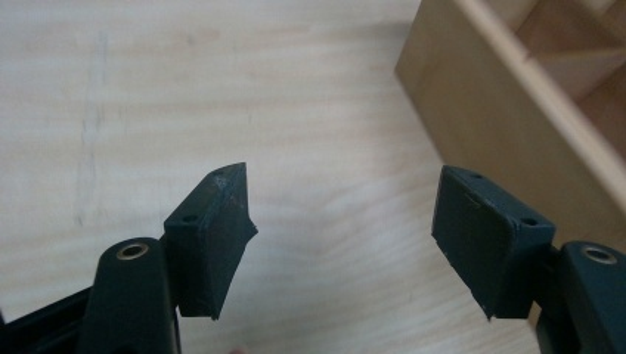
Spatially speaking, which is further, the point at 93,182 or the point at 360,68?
the point at 360,68

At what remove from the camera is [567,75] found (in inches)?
6.42

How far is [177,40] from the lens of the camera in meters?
0.242

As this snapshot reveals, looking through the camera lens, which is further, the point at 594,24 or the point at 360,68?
the point at 360,68

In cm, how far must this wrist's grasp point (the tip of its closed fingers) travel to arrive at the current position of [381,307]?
7.4

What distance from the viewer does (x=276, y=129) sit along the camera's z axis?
8.10 inches

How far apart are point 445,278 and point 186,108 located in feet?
0.605

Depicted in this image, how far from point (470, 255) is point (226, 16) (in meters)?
0.260

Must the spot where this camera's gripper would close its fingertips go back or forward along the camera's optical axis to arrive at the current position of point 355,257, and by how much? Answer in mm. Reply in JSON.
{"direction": "forward", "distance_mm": 54}

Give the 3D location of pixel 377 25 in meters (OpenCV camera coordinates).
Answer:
(0.055, -0.130, 0.274)

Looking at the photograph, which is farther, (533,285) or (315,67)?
(315,67)

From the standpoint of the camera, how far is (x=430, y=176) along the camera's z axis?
0.650ft

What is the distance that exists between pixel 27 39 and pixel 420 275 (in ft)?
1.008

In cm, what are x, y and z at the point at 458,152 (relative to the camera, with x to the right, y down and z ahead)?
(8.6, -1.5, 18.9)

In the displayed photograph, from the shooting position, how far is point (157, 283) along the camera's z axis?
5.8 centimetres

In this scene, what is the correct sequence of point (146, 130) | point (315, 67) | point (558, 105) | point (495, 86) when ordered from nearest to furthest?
point (558, 105) → point (495, 86) → point (146, 130) → point (315, 67)

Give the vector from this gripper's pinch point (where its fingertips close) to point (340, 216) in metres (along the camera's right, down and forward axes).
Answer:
(0.006, 0.014, 0.065)

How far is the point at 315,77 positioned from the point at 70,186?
16.7 centimetres

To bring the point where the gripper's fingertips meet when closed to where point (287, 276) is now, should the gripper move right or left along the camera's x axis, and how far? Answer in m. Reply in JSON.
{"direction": "left", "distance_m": 0.022}

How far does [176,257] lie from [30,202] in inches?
6.00

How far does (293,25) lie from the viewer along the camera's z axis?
26.4 cm

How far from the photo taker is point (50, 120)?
19.4cm

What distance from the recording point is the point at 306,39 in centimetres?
25.6

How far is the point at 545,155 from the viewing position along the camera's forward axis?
5.31 inches

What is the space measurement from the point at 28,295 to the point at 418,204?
0.199 metres

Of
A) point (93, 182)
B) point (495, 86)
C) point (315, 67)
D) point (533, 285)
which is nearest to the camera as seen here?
point (533, 285)

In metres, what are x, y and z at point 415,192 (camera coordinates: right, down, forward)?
(0.061, 0.009, 0.191)
